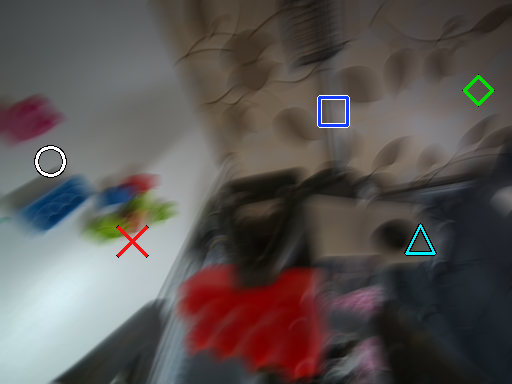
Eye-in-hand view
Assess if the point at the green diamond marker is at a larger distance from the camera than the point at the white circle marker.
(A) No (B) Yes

(B) Yes

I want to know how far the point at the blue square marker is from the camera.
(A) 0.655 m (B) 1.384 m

(A) 0.655 m

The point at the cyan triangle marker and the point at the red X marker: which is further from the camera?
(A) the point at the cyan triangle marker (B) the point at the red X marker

(B) the point at the red X marker

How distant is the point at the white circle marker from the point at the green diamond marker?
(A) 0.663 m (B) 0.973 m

(B) 0.973 m

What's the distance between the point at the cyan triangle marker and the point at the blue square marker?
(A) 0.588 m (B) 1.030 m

(A) 0.588 m

